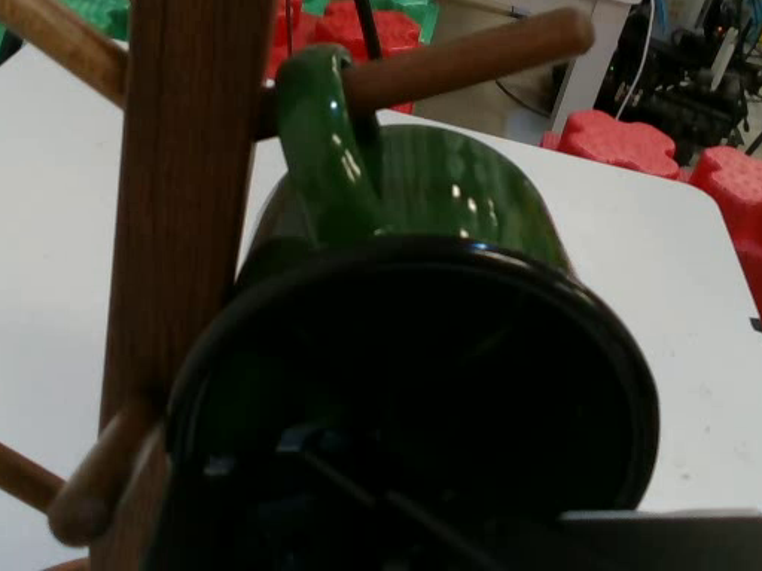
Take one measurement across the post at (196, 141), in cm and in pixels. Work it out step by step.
Real span ~ 2.3 cm
Edges: (124, 133), (250, 147)
Span in pixels = sqrt((250 - 124)**2 + (147 - 133)**2) = 127 px
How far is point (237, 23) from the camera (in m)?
0.154
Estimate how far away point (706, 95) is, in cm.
213.4
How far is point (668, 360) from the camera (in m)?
0.590
